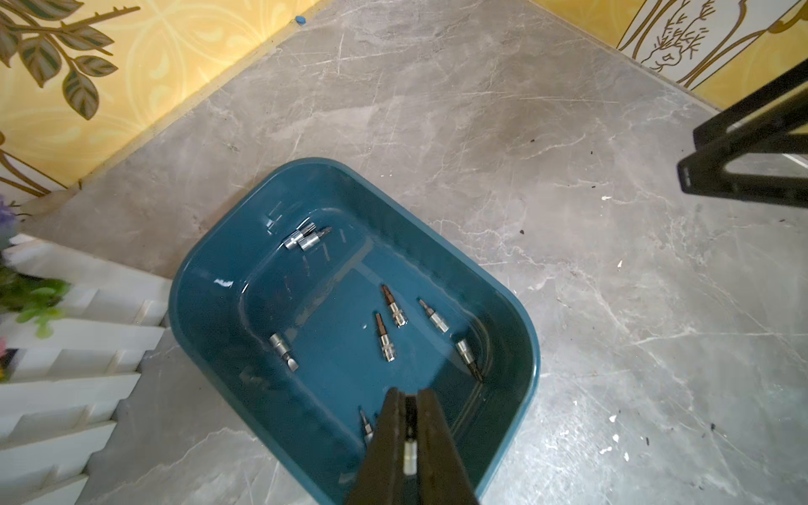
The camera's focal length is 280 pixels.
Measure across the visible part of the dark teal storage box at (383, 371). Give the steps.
True size ≈ 24.1 cm
Endpoints: (210, 231), (498, 464)
Size in pixels = √((498 − 210)² + (464 − 231)²) = 370 px
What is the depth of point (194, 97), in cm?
34.8
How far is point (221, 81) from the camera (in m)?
0.350
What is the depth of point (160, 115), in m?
0.342
